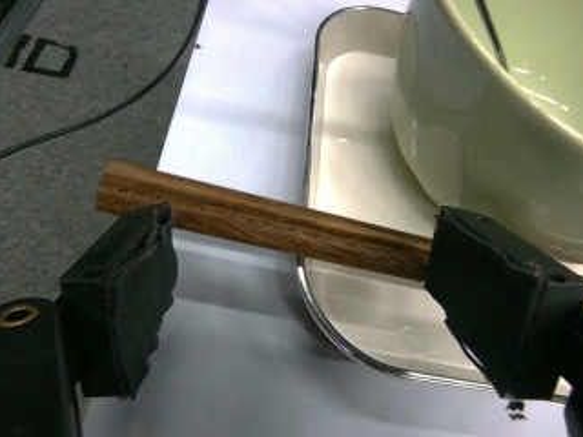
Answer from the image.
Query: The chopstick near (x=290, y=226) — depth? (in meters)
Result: 0.095 meters
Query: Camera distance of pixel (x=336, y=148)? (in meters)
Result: 0.150 meters
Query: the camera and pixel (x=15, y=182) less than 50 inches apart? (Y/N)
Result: Y
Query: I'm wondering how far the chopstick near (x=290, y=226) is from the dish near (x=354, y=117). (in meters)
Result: 0.082 meters
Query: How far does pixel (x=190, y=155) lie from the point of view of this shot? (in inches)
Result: 5.4 inches
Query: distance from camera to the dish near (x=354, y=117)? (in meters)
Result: 0.160 meters
